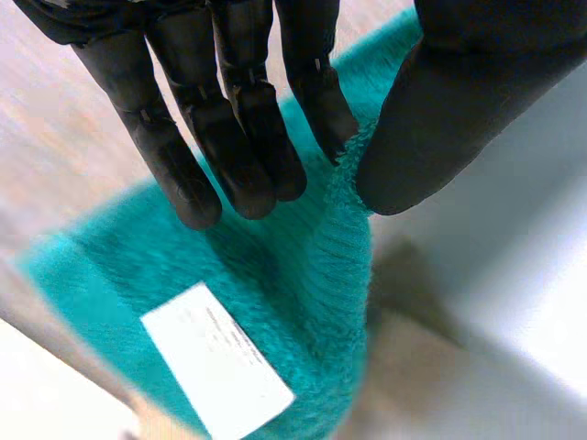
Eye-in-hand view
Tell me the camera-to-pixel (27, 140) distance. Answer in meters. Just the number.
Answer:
0.562
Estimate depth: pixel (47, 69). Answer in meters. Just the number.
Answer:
0.556
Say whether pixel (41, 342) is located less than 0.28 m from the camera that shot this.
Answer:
no
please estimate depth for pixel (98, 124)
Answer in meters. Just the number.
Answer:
0.581
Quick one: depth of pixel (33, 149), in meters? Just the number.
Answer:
0.565
